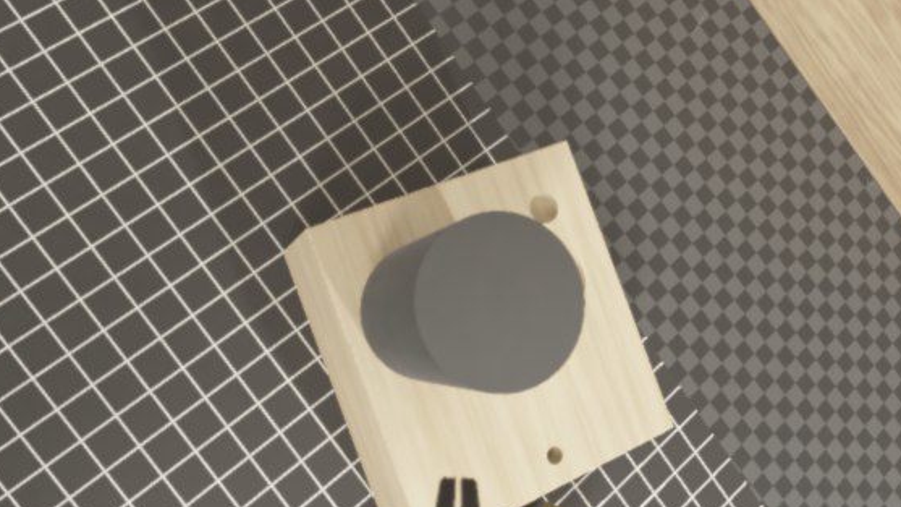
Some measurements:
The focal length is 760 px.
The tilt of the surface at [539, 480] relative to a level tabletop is 0 degrees.
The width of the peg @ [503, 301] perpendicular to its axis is 4 centimetres.
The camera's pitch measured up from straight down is 19 degrees.
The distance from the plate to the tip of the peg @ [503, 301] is 6 centimetres.
